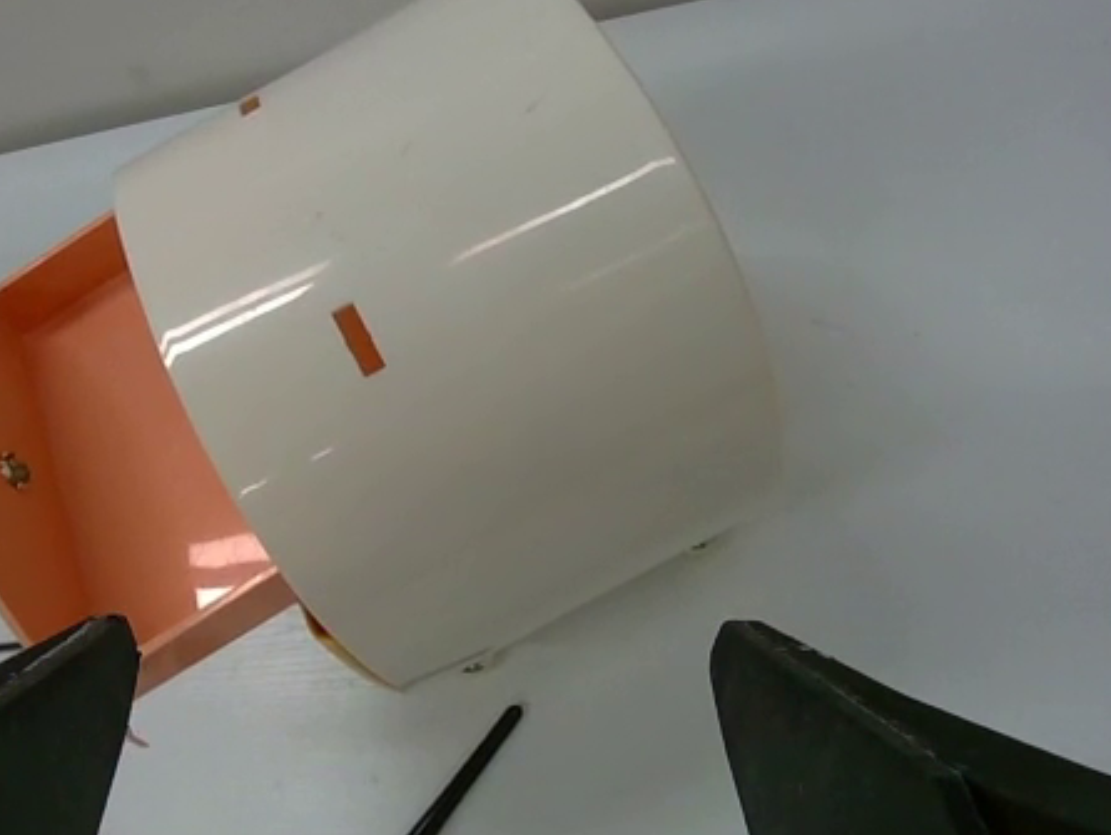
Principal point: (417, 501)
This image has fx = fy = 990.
1. Give the 3D coordinates of the big cream cylinder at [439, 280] relative to the camera origin, in centimetres, with the axis convention x right, y down, z forward.
(0.7, -6.5, 28.8)
